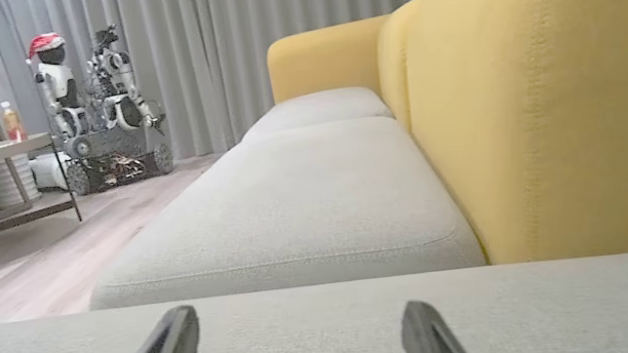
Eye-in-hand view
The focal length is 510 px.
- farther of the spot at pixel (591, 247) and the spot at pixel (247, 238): the spot at pixel (247, 238)
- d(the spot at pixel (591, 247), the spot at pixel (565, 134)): 13.1 cm
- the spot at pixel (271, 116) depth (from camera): 237.3 cm
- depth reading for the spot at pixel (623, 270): 40.6 cm
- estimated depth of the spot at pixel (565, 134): 54.2 cm
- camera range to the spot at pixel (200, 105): 386.6 cm
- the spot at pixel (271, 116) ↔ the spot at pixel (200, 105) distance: 164.4 cm
